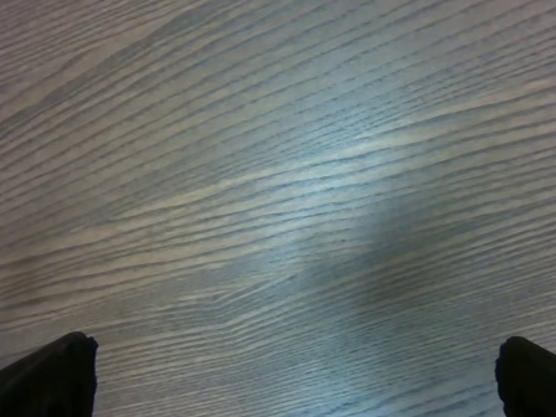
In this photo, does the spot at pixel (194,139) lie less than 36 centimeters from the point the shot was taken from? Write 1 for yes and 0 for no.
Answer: 1
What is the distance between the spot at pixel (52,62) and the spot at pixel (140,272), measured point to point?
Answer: About 16.5 centimeters.
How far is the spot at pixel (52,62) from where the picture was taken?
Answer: About 30.0 centimeters.
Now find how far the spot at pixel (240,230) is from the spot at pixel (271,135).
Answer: About 6.6 centimeters.
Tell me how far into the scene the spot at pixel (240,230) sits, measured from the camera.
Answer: About 27.4 centimeters.
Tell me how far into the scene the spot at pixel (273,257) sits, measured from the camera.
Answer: About 26.9 centimeters.
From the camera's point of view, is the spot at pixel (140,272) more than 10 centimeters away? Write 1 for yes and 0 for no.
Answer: 1
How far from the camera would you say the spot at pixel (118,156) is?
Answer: About 29.1 centimeters.
